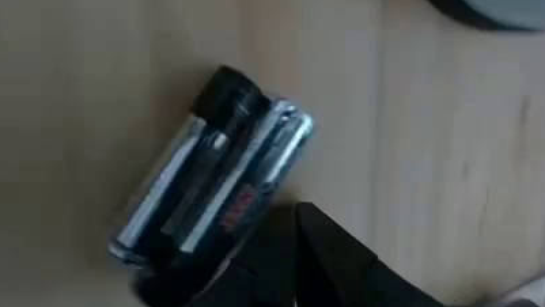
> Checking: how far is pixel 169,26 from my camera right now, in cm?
8 centimetres
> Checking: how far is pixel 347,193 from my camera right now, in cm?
12 centimetres
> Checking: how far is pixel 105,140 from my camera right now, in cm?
8 centimetres
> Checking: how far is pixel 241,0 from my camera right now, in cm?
9 centimetres
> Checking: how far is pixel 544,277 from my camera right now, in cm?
19 centimetres
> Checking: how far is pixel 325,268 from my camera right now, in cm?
7 centimetres
